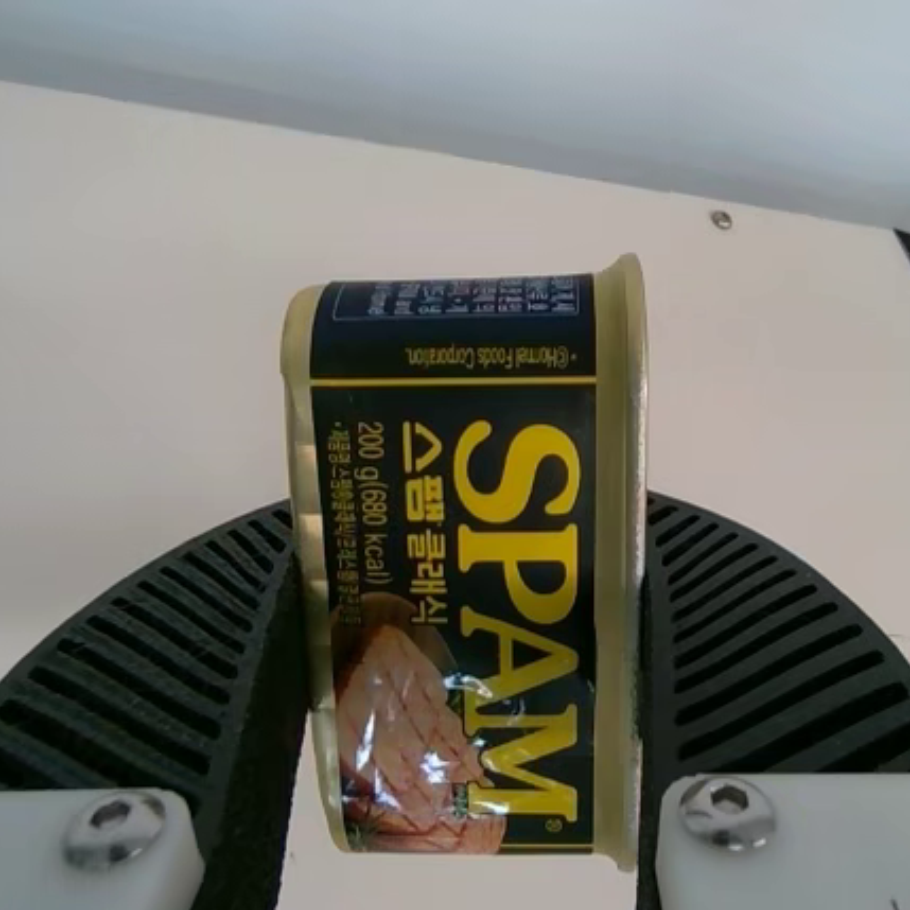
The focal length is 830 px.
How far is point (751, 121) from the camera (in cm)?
52.4
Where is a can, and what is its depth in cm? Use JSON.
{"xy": [465, 412], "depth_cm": 10.7}
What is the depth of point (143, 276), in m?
0.320
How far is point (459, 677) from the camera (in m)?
0.114
